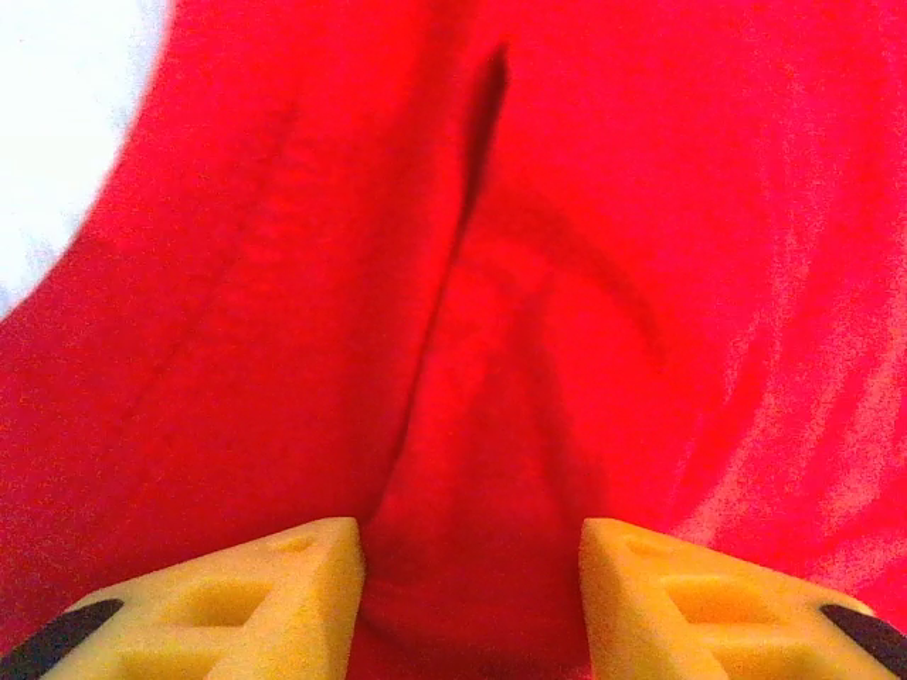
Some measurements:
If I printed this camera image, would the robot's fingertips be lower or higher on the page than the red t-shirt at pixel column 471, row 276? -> Lower.
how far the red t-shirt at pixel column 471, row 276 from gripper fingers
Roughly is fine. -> 0.05 meters.
